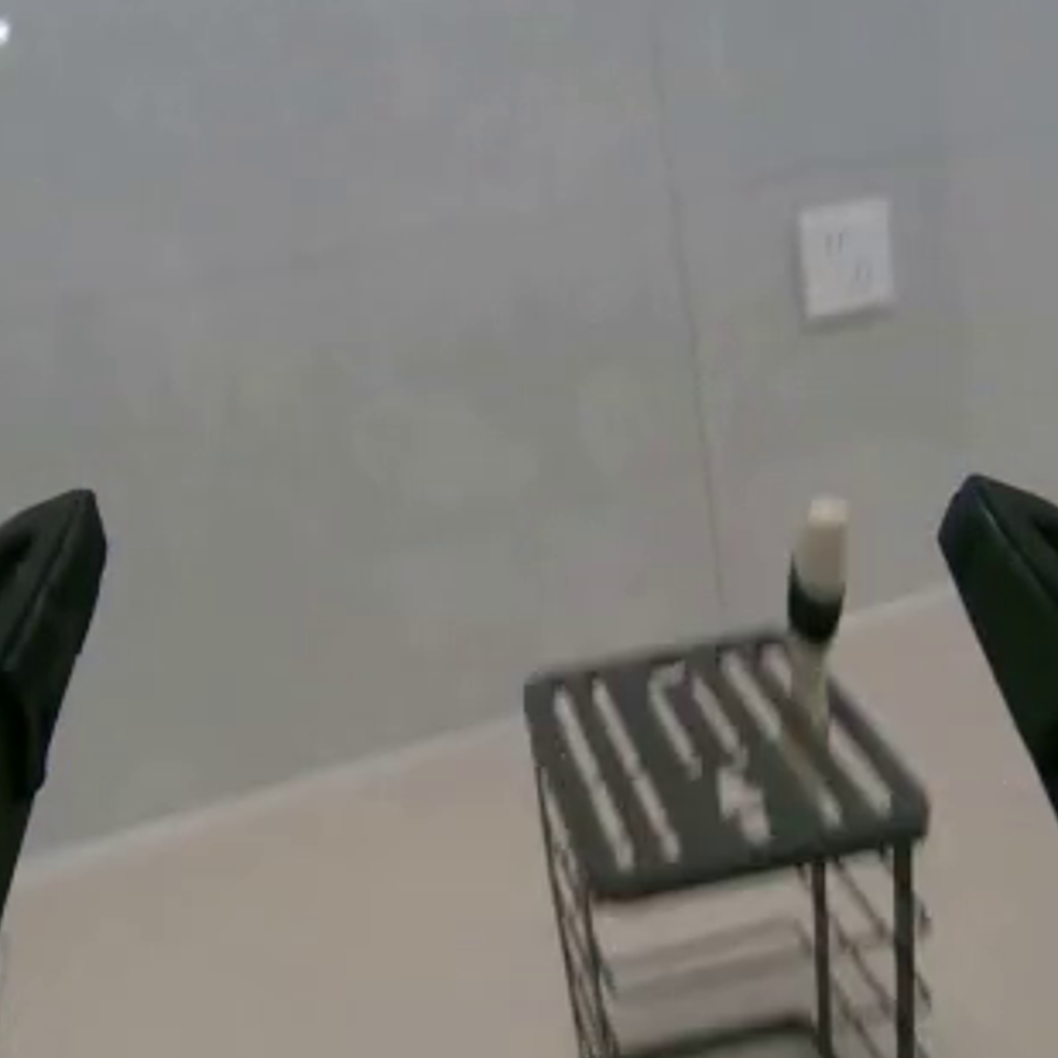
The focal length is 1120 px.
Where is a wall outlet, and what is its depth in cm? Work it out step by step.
Position in the image: (847, 268)
Edge pixels: (842, 208), (850, 314)
Apparent size = √((850 − 842)² + (314 − 208)²) = 106 px
Actual size ≈ 8.8 cm
Distance from the camera = focal length × actual size ÷ apparent size = 1120 × 8.8 ÷ 106 = 93.0 cm
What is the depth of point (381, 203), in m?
0.826
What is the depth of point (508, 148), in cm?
84.8
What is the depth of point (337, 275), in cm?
82.7
